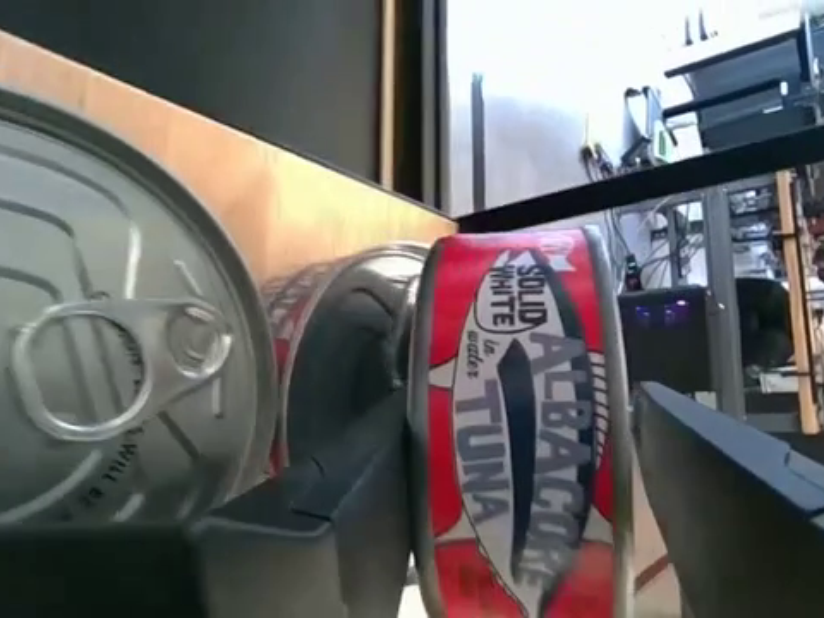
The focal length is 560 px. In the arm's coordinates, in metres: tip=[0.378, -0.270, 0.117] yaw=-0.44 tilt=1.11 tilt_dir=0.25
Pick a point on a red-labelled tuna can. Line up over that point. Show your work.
Red-labelled tuna can: pixel (519, 430)
Where the gripper would land: (374, 413)
Error right in the picture ≈ -0.021 m (as if seen from straight overhead; perspective puts the point's pixel right of the landing spot)
Error up in the picture ≈ -0.005 m
Picture right, in the arm's axes = (cos(yaw), sin(yaw)) = (cos(-0.44), sin(-0.44)) = (0.905, -0.426)
Picture up, in the arm's axes = (-sin(yaw), cos(yaw)) = (0.426, 0.905)
Move = error right × picture right + error up × picture up = -0.021 × (0.905, -0.426) + (-0.005) × (0.426, 0.905) = (-0.021, 0.004) m
Target = tip + move = (0.378, -0.270) + (-0.021, 0.004) = (0.357, -0.266) m
Length of the move = √((-0.021)² + 0.004²) = 0.021 m
Lined up already (within 0.02 m)? 0.021 ≥ 0.02, so no
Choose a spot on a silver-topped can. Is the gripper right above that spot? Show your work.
Silver-topped can: pixel (98, 345)
Where the gripper would land: (374, 413)
Error right in the picture ≈ -0.062 m
Error up in the picture ≈ 0.006 m
Picture right, in the arm's axes = (cos(yaw), sin(yaw)) = (cos(-0.44), sin(-0.44)) = (0.905, -0.426)
Picture up, in the arm's axes = (-sin(yaw), cos(yaw)) = (0.426, 0.905)
Move = error right × picture right + error up × picture up = -0.062 × (0.905, -0.426) + 0.006 × (0.426, 0.905) = (-0.054, 0.032) m
Target = tip + move = (0.378, -0.270) + (-0.054, 0.032) = (0.324, -0.238) m
Length of the move = √((-0.054)² + 0.032²) = 0.063 m
Lined up (within 0.02 m)? 0.063 ≥ 0.02, so no
